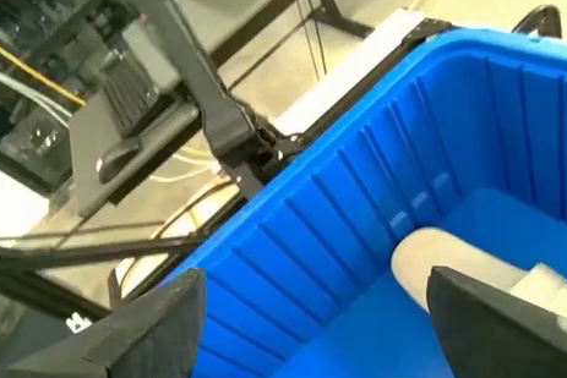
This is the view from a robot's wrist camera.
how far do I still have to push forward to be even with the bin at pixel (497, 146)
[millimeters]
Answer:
304 mm.
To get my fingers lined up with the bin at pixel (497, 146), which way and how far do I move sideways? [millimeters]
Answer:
Right 207 mm.
